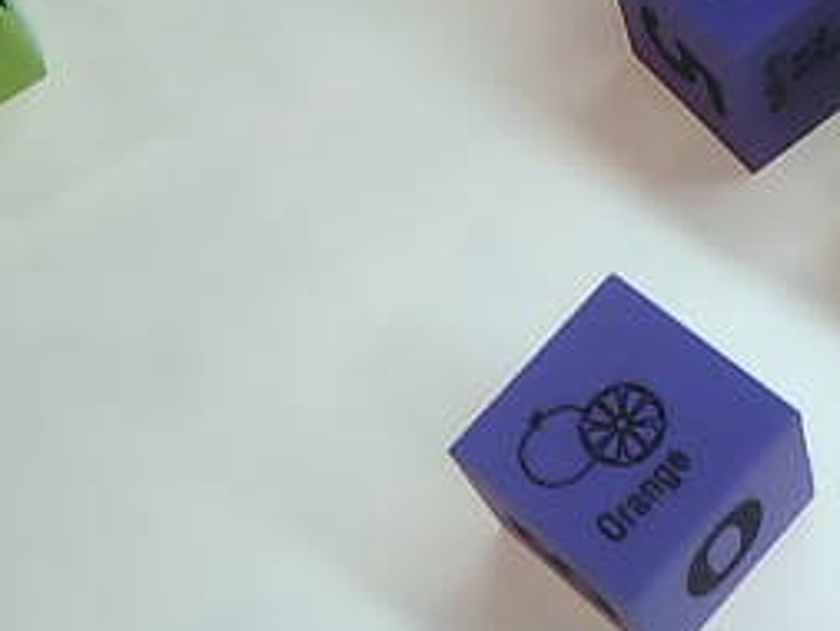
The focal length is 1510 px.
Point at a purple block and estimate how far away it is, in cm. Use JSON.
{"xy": [635, 456], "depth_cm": 30.1}
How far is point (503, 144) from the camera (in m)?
0.401
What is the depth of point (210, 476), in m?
0.377
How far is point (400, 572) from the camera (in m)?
0.356
